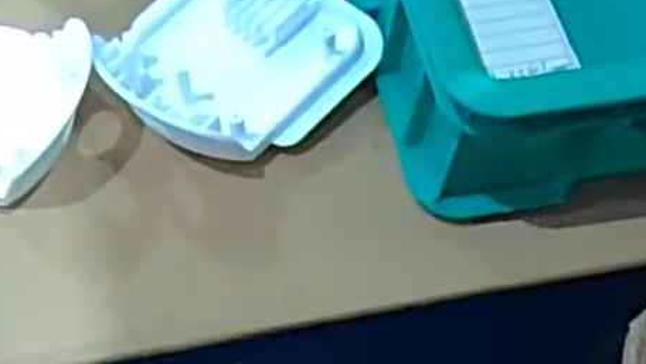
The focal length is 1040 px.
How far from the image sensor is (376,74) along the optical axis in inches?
16.38

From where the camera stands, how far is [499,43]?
1.435ft

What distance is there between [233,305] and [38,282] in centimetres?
7.2

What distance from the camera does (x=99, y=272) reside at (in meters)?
0.365

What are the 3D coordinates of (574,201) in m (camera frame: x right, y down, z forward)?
(0.092, 0.008, 0.407)

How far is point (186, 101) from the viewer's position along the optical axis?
399mm

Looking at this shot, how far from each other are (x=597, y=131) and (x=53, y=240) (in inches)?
7.87

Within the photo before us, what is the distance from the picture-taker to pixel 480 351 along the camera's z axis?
30.86 inches

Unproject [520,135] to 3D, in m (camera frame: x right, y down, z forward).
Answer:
(0.068, -0.016, 0.382)

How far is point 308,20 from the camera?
1.368 ft

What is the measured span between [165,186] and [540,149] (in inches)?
5.35

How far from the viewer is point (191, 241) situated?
14.94 inches

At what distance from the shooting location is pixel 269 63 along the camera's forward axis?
1.345 feet

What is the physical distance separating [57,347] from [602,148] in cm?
20.8

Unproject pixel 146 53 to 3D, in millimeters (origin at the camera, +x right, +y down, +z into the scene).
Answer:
(-71, -52, 413)

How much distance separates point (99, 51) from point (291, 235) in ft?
0.327

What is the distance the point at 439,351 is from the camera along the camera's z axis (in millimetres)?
751
